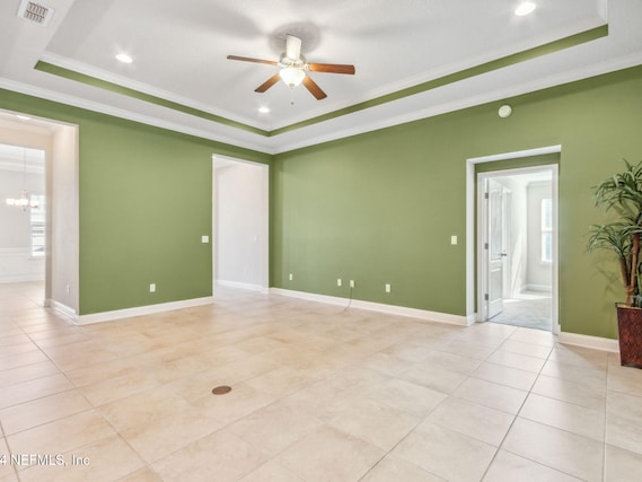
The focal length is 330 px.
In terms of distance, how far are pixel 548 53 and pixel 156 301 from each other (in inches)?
243

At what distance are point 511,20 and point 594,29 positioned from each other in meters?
0.80

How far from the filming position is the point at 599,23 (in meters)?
3.03

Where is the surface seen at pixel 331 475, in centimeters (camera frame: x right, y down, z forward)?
(5, 122, 171)

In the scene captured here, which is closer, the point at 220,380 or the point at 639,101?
the point at 220,380

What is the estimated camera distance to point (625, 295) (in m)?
3.40

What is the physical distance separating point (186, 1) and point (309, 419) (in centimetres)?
354

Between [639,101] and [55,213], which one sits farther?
[55,213]

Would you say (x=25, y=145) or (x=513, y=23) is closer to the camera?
(x=513, y=23)

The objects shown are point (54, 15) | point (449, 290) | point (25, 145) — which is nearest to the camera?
point (54, 15)

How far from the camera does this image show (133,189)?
5166 millimetres

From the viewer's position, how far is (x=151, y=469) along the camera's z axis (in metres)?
1.76

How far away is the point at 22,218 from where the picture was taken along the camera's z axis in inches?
358

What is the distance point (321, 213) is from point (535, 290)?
18.8 ft

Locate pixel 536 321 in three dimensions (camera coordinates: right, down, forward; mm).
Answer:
(3244, 1204, 4872)

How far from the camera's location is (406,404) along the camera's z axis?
243 centimetres

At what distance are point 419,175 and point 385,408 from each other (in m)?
3.61

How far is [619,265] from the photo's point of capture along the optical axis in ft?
11.0

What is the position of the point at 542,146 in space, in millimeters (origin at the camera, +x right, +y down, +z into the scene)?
(2698, -1155, 3948)

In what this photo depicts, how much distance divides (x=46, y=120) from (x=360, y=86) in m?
4.19

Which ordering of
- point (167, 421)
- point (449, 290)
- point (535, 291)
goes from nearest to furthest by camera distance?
point (167, 421), point (449, 290), point (535, 291)

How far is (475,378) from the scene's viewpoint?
288cm

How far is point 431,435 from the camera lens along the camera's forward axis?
2.06 meters
